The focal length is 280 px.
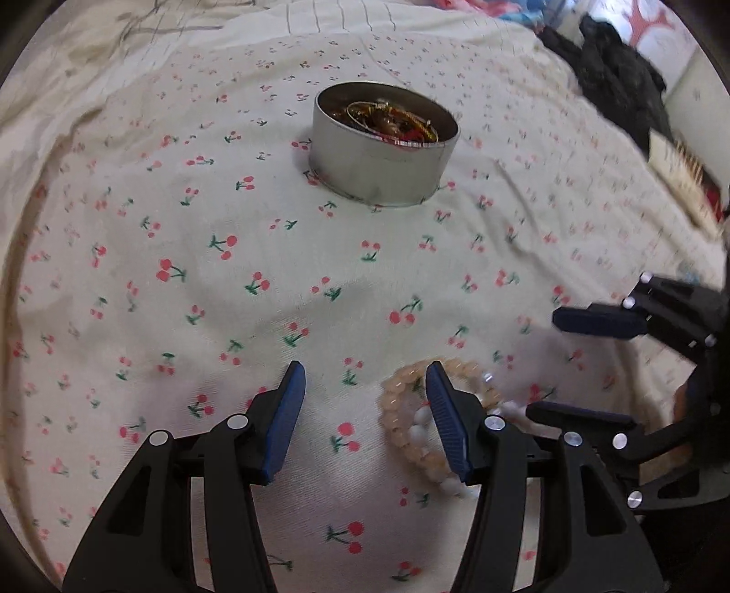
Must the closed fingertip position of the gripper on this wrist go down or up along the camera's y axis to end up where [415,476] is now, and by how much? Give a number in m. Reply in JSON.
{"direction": "down", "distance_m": 0.042}

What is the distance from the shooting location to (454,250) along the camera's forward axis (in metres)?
0.158

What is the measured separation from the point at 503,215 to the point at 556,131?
245mm

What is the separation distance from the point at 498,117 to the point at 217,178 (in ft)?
0.934

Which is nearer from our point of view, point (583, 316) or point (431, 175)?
point (583, 316)

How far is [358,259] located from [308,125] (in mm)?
132

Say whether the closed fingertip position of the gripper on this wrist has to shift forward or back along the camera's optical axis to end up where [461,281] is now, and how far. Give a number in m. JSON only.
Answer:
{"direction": "forward", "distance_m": 0.022}

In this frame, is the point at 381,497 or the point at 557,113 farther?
the point at 557,113

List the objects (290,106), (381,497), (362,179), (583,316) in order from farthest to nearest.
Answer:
(290,106)
(362,179)
(583,316)
(381,497)

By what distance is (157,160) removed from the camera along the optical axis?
0.133 meters

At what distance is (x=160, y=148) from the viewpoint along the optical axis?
166 millimetres

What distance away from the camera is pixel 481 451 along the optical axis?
2.62 inches

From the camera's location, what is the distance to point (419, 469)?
104 mm

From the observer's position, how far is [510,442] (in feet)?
0.211

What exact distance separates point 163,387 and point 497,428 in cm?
14.2

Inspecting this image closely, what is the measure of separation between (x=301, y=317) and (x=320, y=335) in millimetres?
12

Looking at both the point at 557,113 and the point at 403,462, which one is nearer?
the point at 403,462

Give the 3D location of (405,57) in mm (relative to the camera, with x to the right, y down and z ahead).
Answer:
(60, -338, 286)

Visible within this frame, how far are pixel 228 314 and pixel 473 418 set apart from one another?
0.113 meters

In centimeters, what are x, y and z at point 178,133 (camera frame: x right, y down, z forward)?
(-15.9, -14.1, 17.3)

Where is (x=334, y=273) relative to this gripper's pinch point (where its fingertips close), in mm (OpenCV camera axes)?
(-13, -46, 4)

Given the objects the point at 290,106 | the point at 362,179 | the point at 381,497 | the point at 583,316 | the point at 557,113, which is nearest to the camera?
the point at 381,497

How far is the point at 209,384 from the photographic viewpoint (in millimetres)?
112

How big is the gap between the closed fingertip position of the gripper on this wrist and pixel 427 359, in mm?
32

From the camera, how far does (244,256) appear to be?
13.2 centimetres

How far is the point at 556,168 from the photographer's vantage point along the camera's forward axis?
21.6 centimetres

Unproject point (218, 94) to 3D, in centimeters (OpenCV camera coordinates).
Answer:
(-14.3, -20.0, 19.6)
